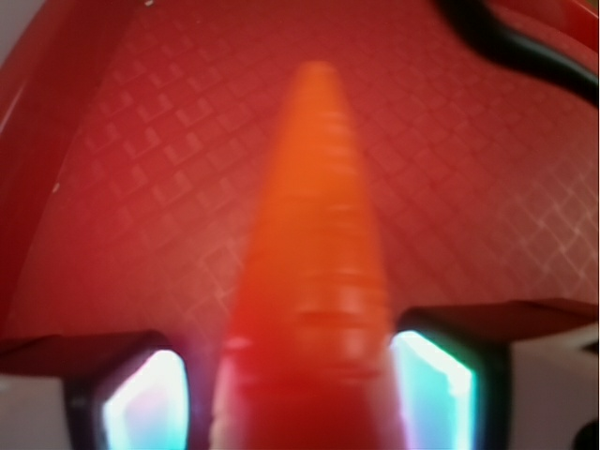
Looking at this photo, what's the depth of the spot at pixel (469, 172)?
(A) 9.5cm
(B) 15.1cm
(A) 9.5cm
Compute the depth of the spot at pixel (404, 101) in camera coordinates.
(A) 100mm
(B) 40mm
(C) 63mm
(A) 100mm
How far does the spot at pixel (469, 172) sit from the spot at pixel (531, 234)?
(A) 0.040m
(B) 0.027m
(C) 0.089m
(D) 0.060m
(B) 0.027m
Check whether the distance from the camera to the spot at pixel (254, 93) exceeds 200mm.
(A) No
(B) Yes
(A) No
